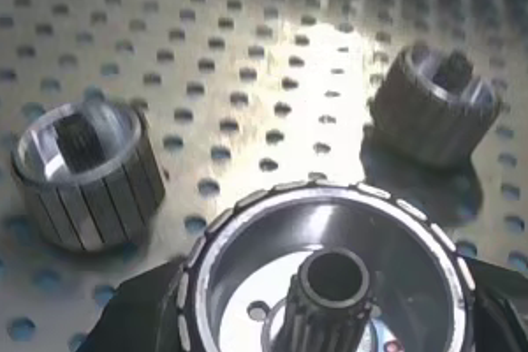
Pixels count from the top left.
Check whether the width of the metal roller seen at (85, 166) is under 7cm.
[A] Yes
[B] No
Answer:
A
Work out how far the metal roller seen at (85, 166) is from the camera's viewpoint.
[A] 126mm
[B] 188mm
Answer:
B
